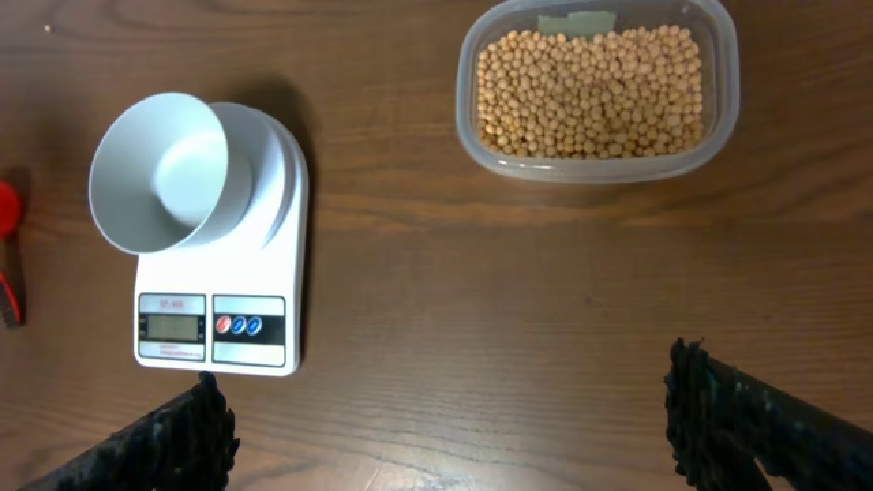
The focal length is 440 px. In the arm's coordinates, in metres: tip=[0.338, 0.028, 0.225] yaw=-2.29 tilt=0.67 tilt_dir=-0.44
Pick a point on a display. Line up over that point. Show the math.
Display: at (173, 328)
Where the gripper would land: (502, 359)
Offset right in the image ≈ -0.269 m
Offset up in the image ≈ 0.021 m
Image right, in the arm's axes = (cos(yaw), sin(yaw)) = (cos(-2.29), sin(-2.29)) = (-0.659, -0.752)
Image up, in the arm's axes = (-sin(yaw), cos(yaw)) = (0.752, -0.659)
Move = offset right * image right + offset up * image up = -0.269 * (-0.659, -0.752) + 0.021 * (0.752, -0.659) = (0.193, 0.188) m
Target = tip + move = (0.338, 0.028) + (0.193, 0.188) = (0.531, 0.216) m
Length of the move = sqrt(0.193^2 + 0.188^2) = 0.269 m
Lined up before the move (within 0.02 m)? 0.269 >= 0.02, so no
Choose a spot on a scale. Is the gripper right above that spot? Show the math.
Scale: at (216, 291)
Where the gripper would land: (502, 359)
Offset right in the image ≈ -0.227 m
Offset up in the image ≈ 0.051 m
Image right, in the arm's axes = (cos(yaw), sin(yaw)) = (cos(-2.29), sin(-2.29)) = (-0.659, -0.752)
Image up, in the arm's axes = (-sin(yaw), cos(yaw)) = (0.752, -0.659)
Move = offset right * image right + offset up * image up = -0.227 * (-0.659, -0.752) + 0.051 * (0.752, -0.659) = (0.188, 0.137) m
Target = tip + move = (0.338, 0.028) + (0.188, 0.137) = (0.526, 0.165) m
Length of the move = sqrt(0.188^2 + 0.137^2) = 0.233 m
Lined up (within 0.02 m)? 0.233 >= 0.02, so no
